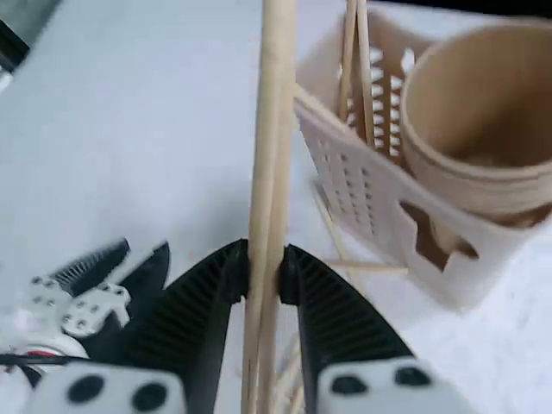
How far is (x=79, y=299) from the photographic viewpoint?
260 mm

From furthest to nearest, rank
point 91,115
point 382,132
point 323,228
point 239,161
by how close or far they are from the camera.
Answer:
point 91,115 → point 239,161 → point 323,228 → point 382,132

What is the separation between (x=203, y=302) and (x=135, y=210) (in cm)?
37.2

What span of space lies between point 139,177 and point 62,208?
4.10 inches

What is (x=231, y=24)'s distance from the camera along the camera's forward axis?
21.68 inches

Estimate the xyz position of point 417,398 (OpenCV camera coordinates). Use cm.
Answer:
(2.4, 3.5, 7.2)

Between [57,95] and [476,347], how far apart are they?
627mm

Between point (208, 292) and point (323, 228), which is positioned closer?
point (208, 292)

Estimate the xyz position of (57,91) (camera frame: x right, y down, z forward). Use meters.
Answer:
(-0.344, -0.174, 0.589)

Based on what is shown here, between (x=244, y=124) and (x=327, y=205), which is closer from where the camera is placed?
(x=327, y=205)

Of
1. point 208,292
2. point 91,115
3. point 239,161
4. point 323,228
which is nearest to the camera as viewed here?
point 208,292

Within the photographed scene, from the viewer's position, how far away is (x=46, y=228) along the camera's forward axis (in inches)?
18.38

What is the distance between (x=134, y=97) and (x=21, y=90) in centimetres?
22.7

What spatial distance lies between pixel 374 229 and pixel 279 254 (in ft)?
0.599

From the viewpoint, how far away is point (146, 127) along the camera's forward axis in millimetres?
502

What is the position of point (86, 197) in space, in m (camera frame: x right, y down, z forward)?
(-0.241, -0.012, 0.474)

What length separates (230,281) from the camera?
0.117 m

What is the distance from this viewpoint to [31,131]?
0.561 m

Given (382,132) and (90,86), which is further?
(90,86)

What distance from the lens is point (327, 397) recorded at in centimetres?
7.4

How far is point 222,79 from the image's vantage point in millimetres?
507

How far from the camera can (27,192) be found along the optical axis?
0.505 meters

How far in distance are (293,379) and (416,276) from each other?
12.8 cm
